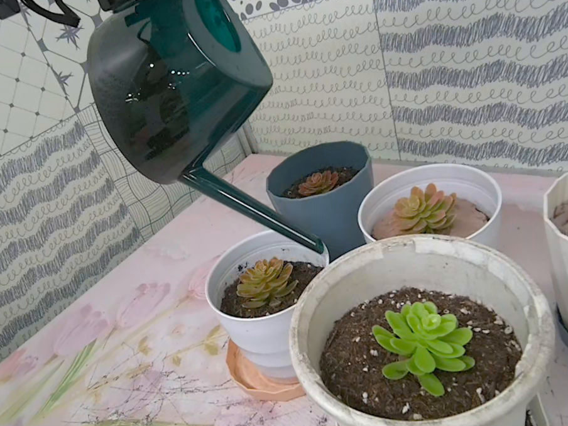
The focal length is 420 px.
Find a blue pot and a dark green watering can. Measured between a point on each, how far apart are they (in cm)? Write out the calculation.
Blue pot: at (323, 213), depth ≈ 50.0 cm
Dark green watering can: at (177, 66), depth ≈ 35.9 cm
Difference across the image ≈ 18.5 cm
Depth difference = 50.0 - 35.9 = 14.1 cm
Total distance = sqrt(difference across the image^2 + depth difference^2) = sqrt(18.5^2 + 14.1^2) = 23.3 cm
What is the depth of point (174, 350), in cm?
57.1
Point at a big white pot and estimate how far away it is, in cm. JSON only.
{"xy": [466, 181], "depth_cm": 42.9}
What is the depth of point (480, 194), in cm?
41.3
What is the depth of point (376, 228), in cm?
45.5
